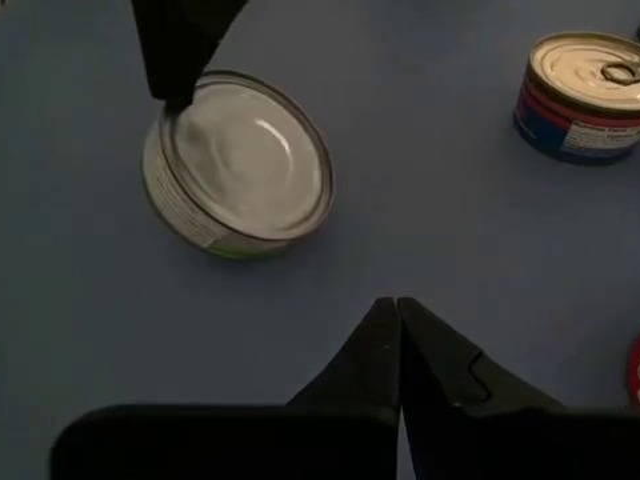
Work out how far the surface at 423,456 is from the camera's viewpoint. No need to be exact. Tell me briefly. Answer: The z-distance from the camera to the surface at 423,456 is 8 cm.
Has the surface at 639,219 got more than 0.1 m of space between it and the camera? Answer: Yes.
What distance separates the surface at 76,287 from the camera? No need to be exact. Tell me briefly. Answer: In this image, the depth of the surface at 76,287 is roughly 22 cm.
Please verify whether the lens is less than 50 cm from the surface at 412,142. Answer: Yes.
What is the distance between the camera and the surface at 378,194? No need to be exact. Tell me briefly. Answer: The surface at 378,194 has a depth from the camera of 25 cm.
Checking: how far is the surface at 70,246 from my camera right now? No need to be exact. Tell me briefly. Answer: The surface at 70,246 lies at roughly 24 cm from the camera.
